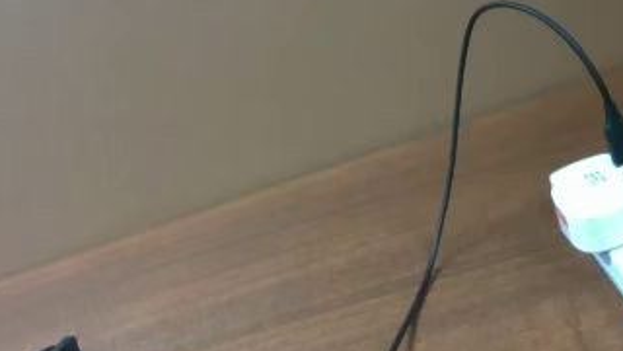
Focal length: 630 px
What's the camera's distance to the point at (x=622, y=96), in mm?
Depth: 518mm.

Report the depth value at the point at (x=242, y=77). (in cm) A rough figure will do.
Approximately 61cm.

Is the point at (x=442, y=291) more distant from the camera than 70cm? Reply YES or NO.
NO.

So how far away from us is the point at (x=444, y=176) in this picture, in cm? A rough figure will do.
52cm.

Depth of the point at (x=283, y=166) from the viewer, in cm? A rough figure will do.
Maybe 65cm.

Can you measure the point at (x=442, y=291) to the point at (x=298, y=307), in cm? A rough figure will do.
About 11cm apart.

